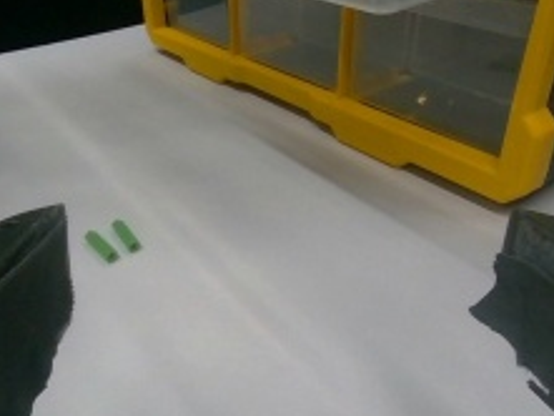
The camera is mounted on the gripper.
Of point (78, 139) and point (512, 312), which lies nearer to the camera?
point (512, 312)
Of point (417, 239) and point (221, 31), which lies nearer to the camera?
point (417, 239)
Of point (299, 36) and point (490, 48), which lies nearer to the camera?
point (490, 48)
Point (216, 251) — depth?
27.1 centimeters
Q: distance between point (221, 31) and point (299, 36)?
9.8 centimeters
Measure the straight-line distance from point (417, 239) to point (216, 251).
10.0 centimeters
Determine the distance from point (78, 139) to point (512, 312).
34.3 centimeters
